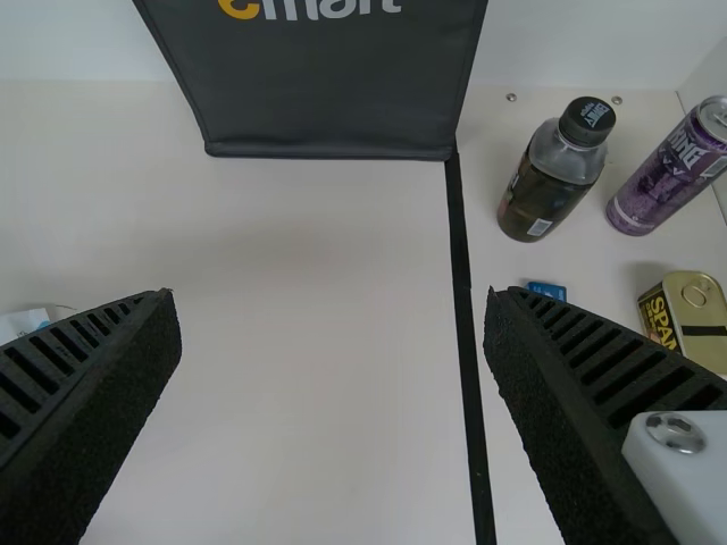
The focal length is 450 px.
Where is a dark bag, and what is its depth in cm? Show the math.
Position in the image: (331, 92)
Edges: (176, 80), (467, 80)
Size in pixels = 467 − 176 = 291 px
Physical size ≈ 29.1 cm
Depth = focal length × physical size / size in pixels = 450 × 29.1 / 291 = 45.0 cm
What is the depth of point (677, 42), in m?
0.54
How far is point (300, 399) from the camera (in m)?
0.42
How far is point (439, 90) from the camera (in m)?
0.45
